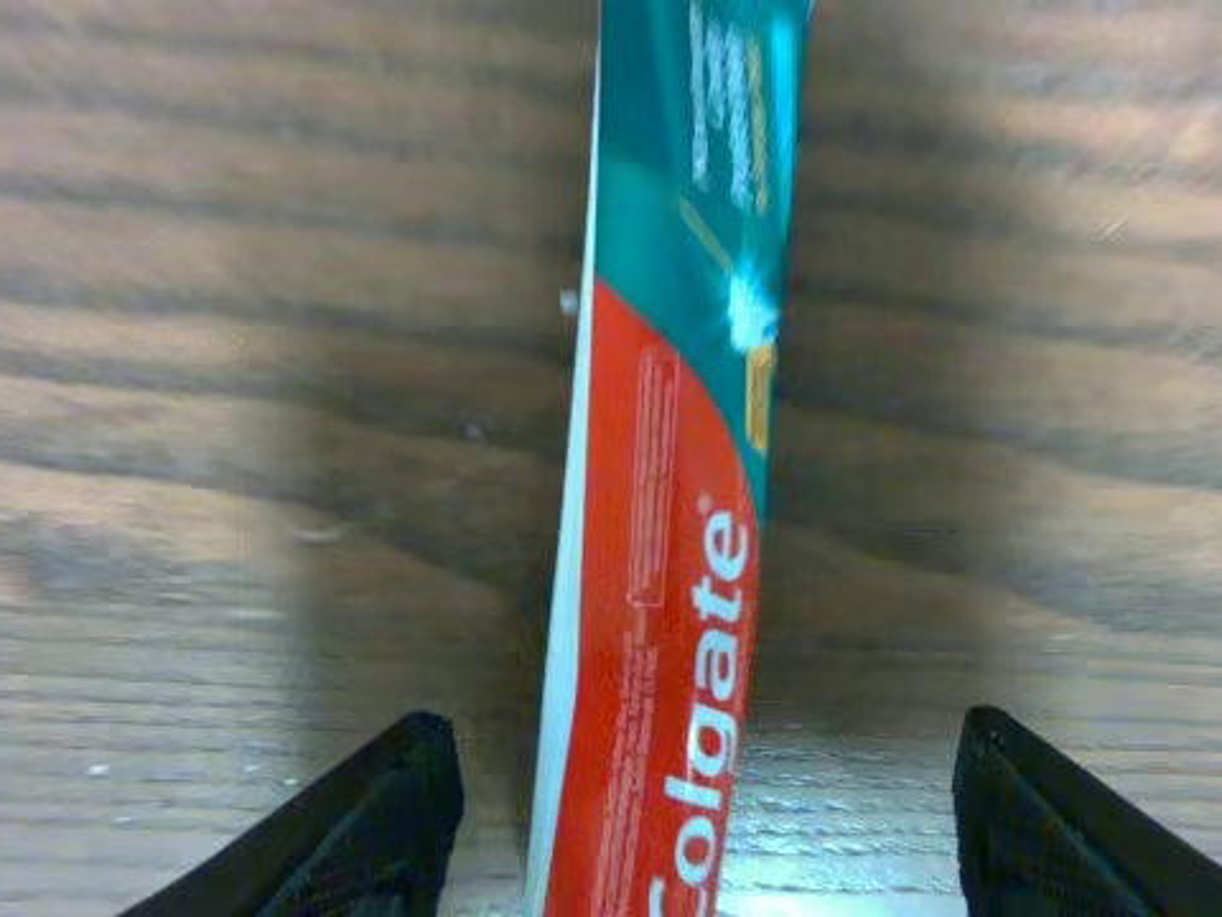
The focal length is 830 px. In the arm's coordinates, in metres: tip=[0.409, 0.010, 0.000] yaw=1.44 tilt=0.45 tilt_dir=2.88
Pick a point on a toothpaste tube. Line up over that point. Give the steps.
Toothpaste tube: at (675, 352)
Going straight down, the gripper lands at: (678, 753)
Gap right in the image ~ -0.001 m
Gap up in the image ~ 0.044 m
Image right, in the arm's axes = (cos(yaw), sin(yaw)) = (cos(1.44), sin(1.44)) = (0.130, 0.991)
Image up, in the arm's axes = (-sin(yaw), cos(yaw)) = (-0.991, 0.130)
Move = gap right * image right + gap up * image up = -0.001 * (0.130, 0.991) + 0.044 * (-0.991, 0.130) = (-0.044, 0.005) m
New position = tip + move = (0.409, 0.010) + (-0.044, 0.005) = (0.365, 0.015) m
Distance to move = sqrt((-0.044)**2 + 0.005**2) = 0.044 m
Already lined up (within 0.02 m)? 0.044 >= 0.02, so no
